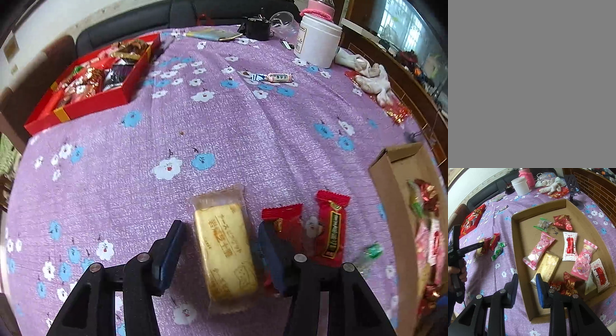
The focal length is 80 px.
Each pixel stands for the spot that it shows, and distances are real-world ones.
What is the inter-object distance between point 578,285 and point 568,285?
0.025 m

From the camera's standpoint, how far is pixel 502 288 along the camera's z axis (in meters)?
0.193

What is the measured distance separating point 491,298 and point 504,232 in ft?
0.800

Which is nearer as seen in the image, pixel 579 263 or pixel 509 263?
pixel 579 263

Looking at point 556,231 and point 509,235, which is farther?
point 509,235

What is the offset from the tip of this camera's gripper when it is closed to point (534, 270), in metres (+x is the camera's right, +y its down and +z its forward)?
(0.012, 0.004, 0.060)

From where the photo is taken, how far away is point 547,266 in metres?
0.171

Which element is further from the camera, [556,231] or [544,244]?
[556,231]

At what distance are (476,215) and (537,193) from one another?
438mm

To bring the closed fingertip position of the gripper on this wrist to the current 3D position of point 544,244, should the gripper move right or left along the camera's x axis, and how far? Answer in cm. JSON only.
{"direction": "right", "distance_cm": 3.6}

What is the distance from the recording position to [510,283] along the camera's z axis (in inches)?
3.57

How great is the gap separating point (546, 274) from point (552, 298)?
9.6 cm

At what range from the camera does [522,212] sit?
24.3 centimetres

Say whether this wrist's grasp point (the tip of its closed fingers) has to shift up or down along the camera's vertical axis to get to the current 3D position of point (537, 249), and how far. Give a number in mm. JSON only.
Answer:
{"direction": "up", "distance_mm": 48}

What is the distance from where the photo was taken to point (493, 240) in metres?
0.259

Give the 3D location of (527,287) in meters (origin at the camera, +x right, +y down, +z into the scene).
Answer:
(-0.009, 0.079, 0.168)

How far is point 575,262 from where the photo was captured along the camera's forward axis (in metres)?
0.149

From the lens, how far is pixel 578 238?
0.187 m

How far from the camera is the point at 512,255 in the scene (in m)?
0.219

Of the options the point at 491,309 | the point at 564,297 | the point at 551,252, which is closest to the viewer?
the point at 491,309

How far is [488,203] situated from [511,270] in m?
0.607

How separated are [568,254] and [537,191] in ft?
1.278

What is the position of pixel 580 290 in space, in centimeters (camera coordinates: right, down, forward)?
(10.3, 7.8, 13.1)

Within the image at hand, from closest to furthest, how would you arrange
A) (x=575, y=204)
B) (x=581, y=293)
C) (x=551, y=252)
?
(x=581, y=293) < (x=551, y=252) < (x=575, y=204)

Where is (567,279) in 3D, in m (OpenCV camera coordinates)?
(0.072, 0.054, 0.141)

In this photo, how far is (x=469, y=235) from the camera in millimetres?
375

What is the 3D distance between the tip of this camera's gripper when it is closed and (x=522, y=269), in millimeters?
58
